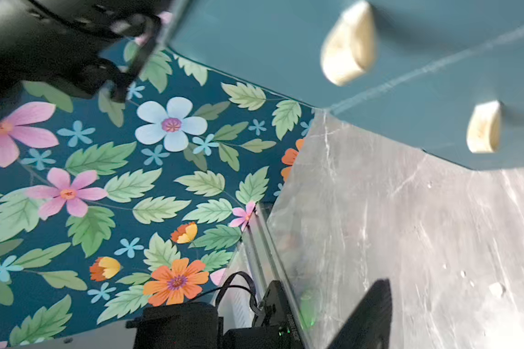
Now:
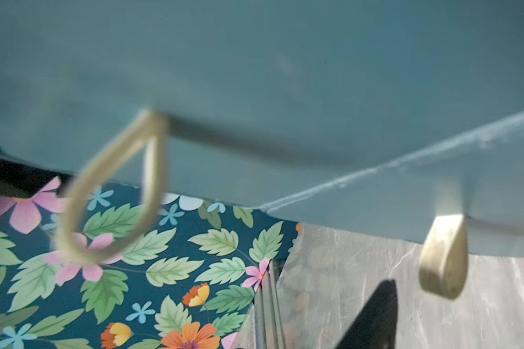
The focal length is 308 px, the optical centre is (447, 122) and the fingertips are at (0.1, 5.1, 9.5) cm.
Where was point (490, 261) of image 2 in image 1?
[484, 175]
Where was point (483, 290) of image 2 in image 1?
[479, 197]
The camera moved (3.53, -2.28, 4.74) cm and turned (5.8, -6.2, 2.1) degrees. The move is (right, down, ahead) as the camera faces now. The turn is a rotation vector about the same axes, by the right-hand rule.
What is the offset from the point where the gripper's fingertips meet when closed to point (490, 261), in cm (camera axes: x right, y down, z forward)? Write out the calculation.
In image 1: (484, 175)
Lens distortion: small, but non-square pixels can throw off triangulation
Depth by eye ≈ 22.2 cm
Right of the camera ≈ 3.1 cm
Down from the camera ≈ 9.3 cm
From the fingertips = (right, down, depth) - fingertips = (3.1, 9.3, 22.2) - (0.1, 5.1, 9.5) = (3.0, 4.2, 12.7) cm
Between the fingers? no
